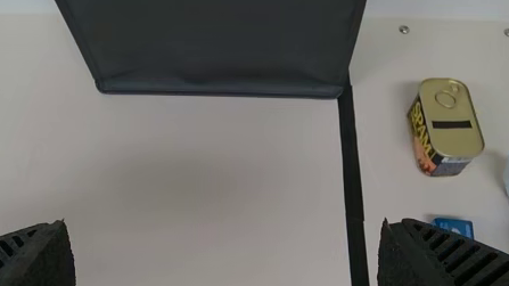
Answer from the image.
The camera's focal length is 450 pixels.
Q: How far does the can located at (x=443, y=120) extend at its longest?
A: 0.110 metres
